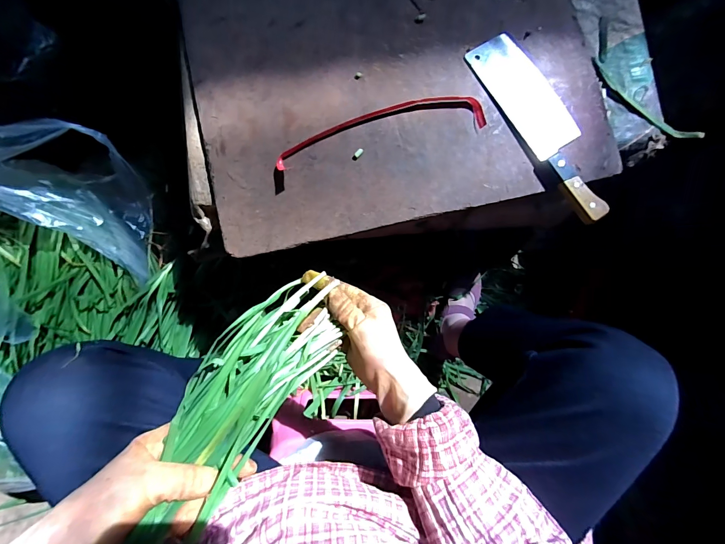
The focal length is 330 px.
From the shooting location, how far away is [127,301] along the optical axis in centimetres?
59.6

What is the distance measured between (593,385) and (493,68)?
0.398 m

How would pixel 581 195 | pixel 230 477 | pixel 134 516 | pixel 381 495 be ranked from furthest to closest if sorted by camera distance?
1. pixel 581 195
2. pixel 381 495
3. pixel 230 477
4. pixel 134 516

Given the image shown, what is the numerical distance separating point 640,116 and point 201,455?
0.657 meters

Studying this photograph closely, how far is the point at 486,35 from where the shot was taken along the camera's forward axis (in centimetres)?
43.6

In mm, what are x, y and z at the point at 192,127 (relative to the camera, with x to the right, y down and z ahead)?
(-226, -193, 434)

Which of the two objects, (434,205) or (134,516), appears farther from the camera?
(434,205)

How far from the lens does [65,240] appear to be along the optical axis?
0.536 meters

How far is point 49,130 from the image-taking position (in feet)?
1.534

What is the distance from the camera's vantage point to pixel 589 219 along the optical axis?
402 millimetres

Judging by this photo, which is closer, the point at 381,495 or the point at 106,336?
the point at 381,495

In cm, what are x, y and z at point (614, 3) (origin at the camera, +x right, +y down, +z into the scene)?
(34.9, -37.2, 45.1)

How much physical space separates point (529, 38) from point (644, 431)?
0.481 m

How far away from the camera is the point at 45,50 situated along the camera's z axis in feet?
1.951

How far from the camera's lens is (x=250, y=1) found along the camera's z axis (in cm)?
43.5

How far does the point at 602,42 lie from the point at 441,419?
53.7 centimetres

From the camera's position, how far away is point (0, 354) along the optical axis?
0.520 m

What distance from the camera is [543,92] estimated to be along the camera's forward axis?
426 millimetres

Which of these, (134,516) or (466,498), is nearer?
(134,516)

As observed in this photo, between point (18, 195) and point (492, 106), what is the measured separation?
2.273 feet

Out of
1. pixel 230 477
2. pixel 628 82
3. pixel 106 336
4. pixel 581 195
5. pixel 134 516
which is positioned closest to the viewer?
pixel 134 516

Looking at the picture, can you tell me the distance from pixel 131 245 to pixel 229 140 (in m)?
0.325

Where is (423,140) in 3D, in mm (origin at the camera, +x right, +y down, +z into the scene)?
(79, -170, 421)
